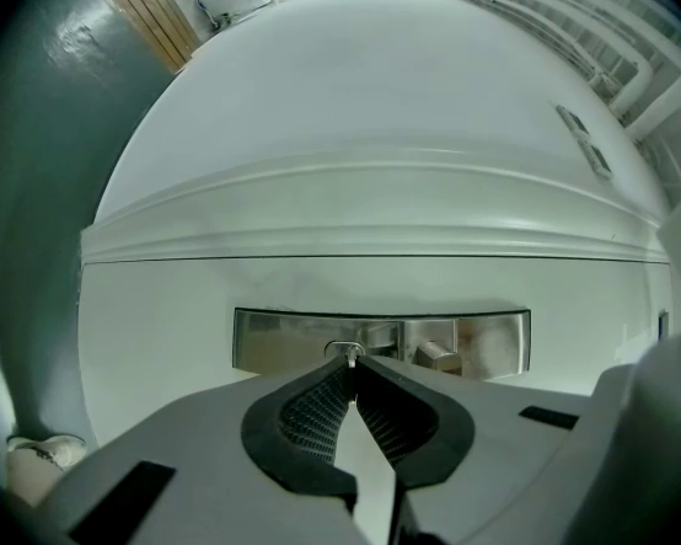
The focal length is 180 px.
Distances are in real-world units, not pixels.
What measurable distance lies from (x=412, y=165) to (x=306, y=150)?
121mm

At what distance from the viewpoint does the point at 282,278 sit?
0.619 feet

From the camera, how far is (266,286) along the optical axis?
19.0cm

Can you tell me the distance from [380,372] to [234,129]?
382 millimetres

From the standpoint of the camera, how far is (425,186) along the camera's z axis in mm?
168

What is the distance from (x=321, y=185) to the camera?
0.183 meters

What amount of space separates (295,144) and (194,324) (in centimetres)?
26.0

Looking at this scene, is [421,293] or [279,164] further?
[279,164]

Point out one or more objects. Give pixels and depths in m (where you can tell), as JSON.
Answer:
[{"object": "small silver key", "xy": [350, 352]}, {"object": "door handle", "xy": [436, 354], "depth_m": 0.117}, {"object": "lock plate", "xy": [278, 340], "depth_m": 0.176}]

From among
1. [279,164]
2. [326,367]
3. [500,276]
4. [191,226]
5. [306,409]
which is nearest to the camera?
[306,409]

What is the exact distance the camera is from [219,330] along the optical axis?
0.193m

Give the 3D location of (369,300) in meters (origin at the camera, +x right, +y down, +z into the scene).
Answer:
(0.027, 0.027, 0.172)

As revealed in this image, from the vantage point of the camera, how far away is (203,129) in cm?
26.2

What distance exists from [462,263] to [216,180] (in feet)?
1.007

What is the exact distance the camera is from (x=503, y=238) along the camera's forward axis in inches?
6.31

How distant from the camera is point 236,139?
231 millimetres

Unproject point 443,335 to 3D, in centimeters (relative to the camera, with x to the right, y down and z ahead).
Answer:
(9.1, 5.7, 14.8)

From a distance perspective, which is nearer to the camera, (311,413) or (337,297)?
(311,413)
